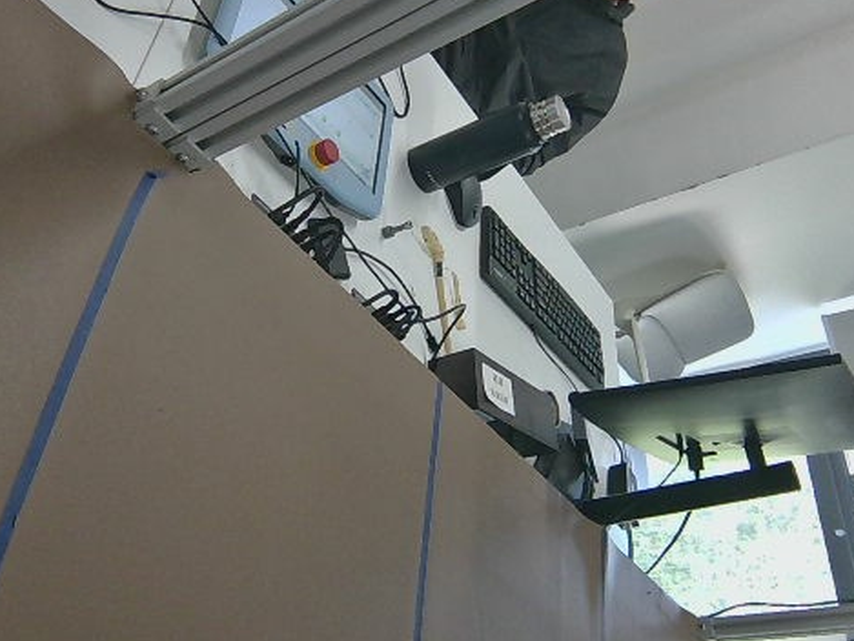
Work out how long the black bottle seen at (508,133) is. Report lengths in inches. Tip to tip, the black bottle seen at (508,133) measures about 9.1 in.
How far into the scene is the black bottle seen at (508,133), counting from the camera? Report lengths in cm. The z-distance from the camera to the black bottle seen at (508,133) is 113.2 cm.
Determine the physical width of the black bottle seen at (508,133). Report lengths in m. The breadth of the black bottle seen at (508,133) is about 0.072 m.
